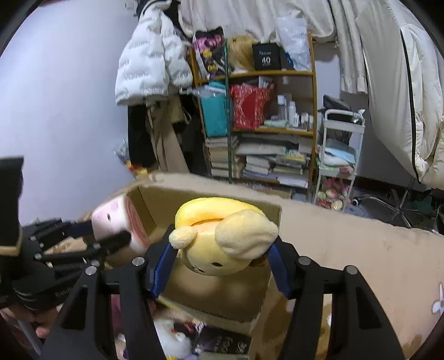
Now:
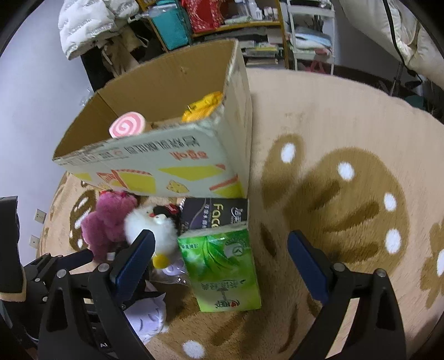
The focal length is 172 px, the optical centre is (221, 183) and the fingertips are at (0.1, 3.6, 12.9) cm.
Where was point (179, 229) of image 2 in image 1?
[194, 346]
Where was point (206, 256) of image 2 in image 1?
out of view
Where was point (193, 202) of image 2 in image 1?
[209, 331]
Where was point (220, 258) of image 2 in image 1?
out of view
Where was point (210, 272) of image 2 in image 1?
out of view
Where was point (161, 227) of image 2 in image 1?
[180, 343]
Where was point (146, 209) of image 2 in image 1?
[168, 322]
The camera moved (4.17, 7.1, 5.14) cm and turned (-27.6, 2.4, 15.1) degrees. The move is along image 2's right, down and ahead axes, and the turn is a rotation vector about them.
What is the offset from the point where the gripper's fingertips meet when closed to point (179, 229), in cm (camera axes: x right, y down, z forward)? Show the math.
Same point in image 1: (194, 346)
Lens distortion: too large to triangulate
Depth by eye ≈ 15.4 cm
Right of the camera ≈ -3.9 cm
Down from the camera ≈ 4.3 cm
From the fingertips = (right, down, depth) - fingertips = (-3.9, 4.3, 15.4) - (0.1, 3.6, 12.9) = (-4.0, 0.7, 2.5) cm
Is that point where the fingertips would close? no
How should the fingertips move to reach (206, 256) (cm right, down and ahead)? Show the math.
Same point in image 1: out of view, so can't triangulate
Depth by eye ≈ 11.4 cm
Right of the camera ≈ -1.1 cm
Down from the camera ≈ 5.2 cm
From the fingertips = (right, down, depth) - fingertips = (-1.1, 5.2, 11.4) - (0.1, 3.6, 12.9) = (-1.2, 1.6, -1.5) cm
Is that point where the fingertips would close? maybe
